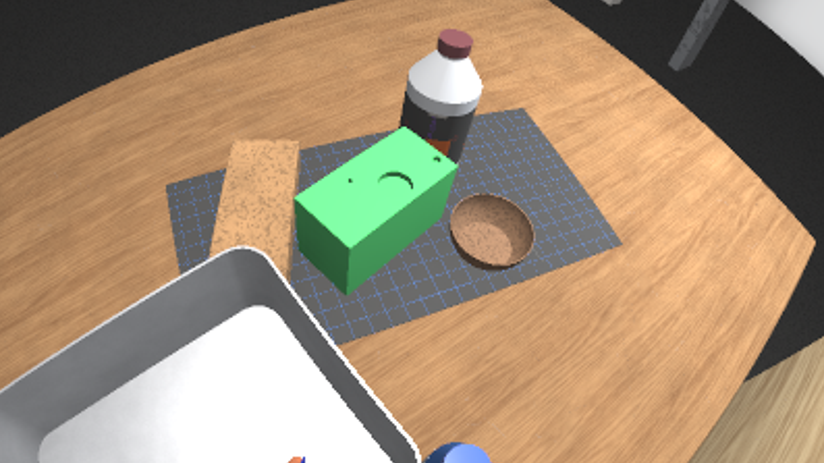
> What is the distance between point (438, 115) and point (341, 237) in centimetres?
15.2
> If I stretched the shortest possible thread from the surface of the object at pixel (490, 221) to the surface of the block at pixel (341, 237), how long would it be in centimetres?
1.1
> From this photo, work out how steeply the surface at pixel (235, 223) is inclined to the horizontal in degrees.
0
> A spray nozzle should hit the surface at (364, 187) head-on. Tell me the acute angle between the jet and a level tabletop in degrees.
90
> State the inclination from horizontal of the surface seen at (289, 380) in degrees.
0
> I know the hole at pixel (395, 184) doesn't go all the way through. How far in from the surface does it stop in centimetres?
0.7
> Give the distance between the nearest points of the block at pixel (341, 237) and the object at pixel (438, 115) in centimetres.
1.5
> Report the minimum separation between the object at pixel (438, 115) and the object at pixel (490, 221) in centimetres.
4.8
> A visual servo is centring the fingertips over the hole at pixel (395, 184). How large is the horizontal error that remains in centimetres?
24.2
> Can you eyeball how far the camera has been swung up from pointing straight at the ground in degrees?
36
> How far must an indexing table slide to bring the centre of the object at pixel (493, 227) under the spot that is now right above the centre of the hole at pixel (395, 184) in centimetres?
9.6
